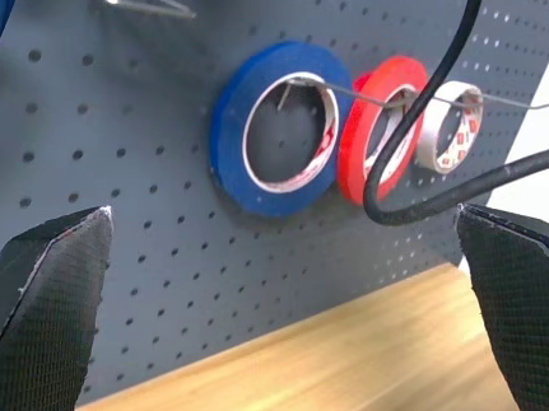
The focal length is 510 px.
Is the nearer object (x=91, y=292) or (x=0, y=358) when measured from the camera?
(x=0, y=358)

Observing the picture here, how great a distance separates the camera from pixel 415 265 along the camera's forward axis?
58.0 centimetres

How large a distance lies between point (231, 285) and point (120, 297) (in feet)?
0.302

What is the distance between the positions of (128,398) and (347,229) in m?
0.222

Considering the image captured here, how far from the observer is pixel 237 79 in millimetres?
280

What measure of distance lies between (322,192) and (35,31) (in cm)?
23.0

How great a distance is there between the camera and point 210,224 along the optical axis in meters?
0.328

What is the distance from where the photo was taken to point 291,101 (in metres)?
0.323

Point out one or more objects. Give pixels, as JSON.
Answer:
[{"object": "bare wire hook", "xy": [148, 8]}]

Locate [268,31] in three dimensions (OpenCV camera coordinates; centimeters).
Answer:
(-0.4, -10.1, 28.5)

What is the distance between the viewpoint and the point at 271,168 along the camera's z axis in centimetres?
33.9

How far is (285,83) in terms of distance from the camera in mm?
308

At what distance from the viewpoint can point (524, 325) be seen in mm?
84

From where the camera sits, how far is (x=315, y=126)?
1.156ft

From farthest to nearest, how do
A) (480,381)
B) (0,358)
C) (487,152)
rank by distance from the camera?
1. (487,152)
2. (480,381)
3. (0,358)

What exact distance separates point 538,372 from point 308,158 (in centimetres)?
28.9

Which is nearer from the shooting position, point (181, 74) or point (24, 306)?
point (24, 306)

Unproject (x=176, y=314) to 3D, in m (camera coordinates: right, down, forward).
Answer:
(-0.068, 0.076, 0.349)
